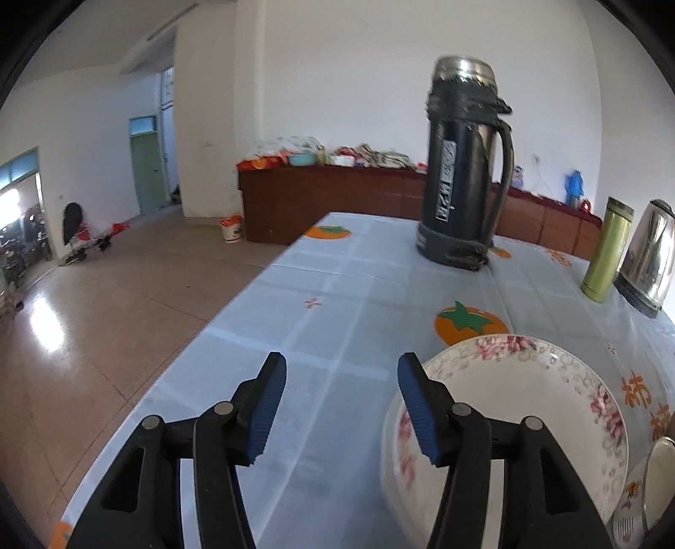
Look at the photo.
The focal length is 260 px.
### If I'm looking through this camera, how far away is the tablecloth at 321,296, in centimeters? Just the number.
31.1

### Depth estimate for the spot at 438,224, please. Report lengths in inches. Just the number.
14.3

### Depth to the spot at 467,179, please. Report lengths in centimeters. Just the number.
31.1

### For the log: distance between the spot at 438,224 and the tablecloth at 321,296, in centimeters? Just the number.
20.9

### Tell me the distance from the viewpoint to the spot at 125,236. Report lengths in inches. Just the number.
127.0

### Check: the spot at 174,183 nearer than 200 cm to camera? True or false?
false

